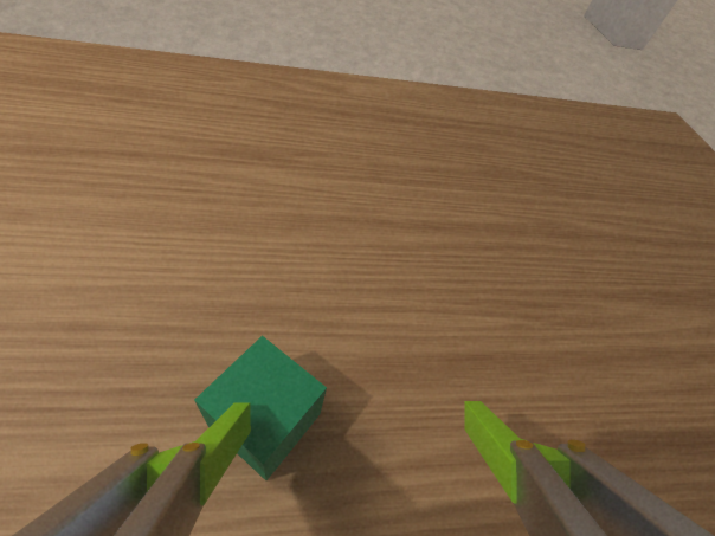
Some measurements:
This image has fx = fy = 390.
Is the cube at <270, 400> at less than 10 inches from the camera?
yes
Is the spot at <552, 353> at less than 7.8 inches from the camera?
no
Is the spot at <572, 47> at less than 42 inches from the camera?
no
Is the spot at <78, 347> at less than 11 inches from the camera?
yes
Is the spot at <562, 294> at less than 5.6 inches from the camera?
no
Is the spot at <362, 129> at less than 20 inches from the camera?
yes
